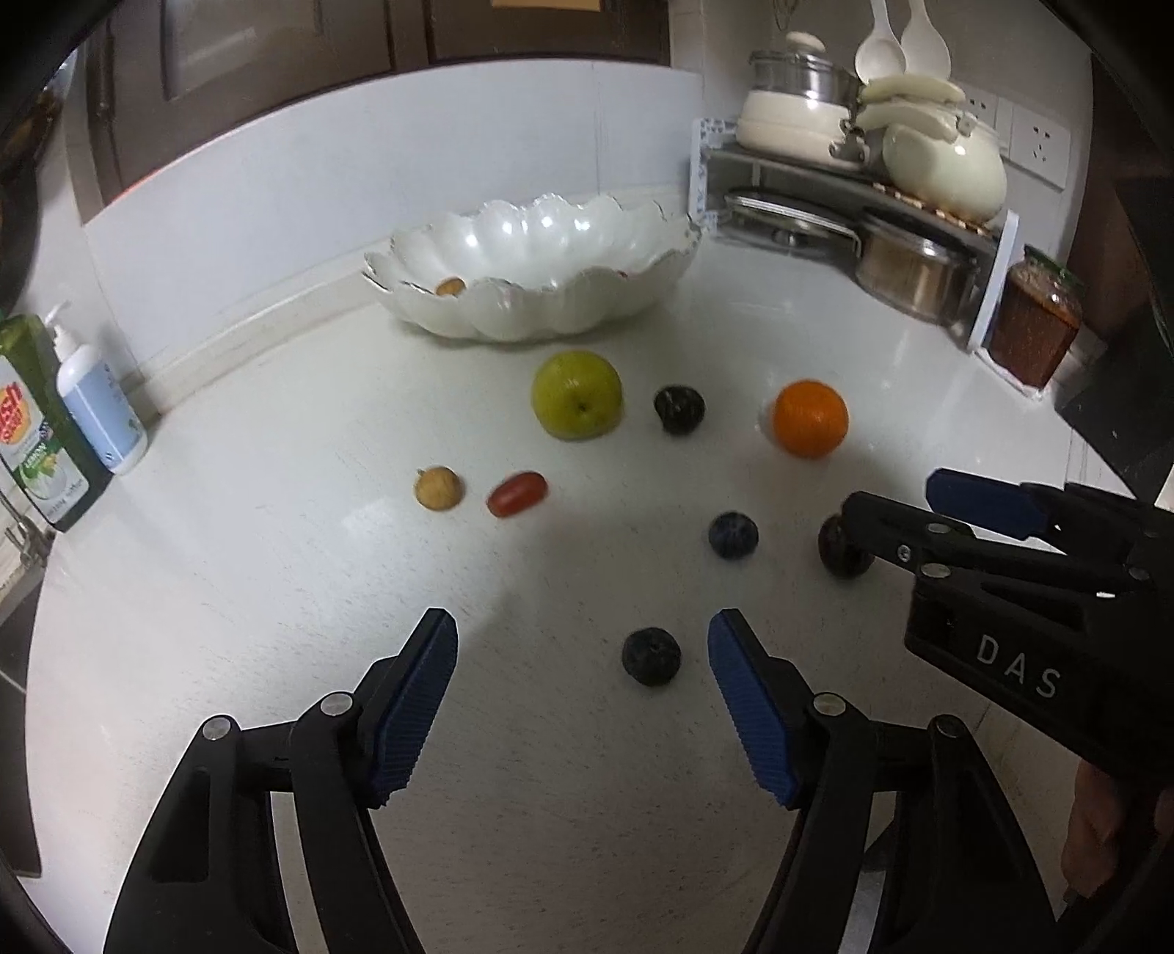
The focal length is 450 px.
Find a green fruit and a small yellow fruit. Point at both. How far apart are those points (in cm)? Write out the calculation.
Green fruit: at (577, 395), depth ≈ 22.2 cm
Small yellow fruit: at (438, 488), depth ≈ 20.8 cm
Offset across the image ≈ 8.1 cm
Depth offset = 22.2 - 20.8 = 1.4 cm
Straight-line distance = √(offset across the image² + depth offset²) = √(8.1² + 1.4²) = 8.2 cm
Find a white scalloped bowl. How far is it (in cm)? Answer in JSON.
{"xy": [552, 266], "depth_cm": 41.6}
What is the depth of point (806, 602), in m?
0.17
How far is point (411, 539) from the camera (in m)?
0.21
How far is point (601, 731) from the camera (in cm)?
14.7
